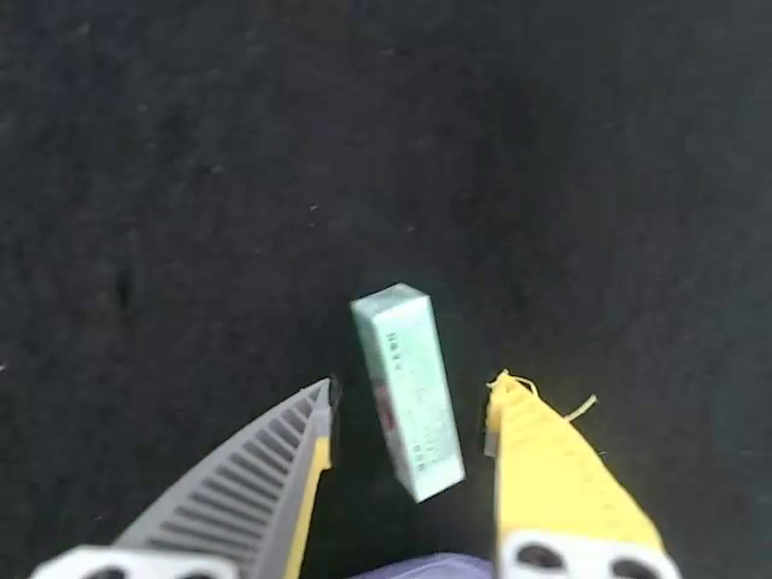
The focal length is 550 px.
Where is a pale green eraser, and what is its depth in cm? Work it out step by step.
Position in the image: (409, 390)
Edge pixels: (386, 288), (439, 492)
Span in pixels = sqrt((439 - 386)^2 + (492 - 288)^2) = 211 px
Physical span: about 6.4 cm
Distance from the camera = focal length * physical span / span in pixels = 550 * 6.4 / 211 = 16.7 cm
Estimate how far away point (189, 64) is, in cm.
13.1
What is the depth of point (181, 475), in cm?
15.2
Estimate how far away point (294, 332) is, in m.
0.157
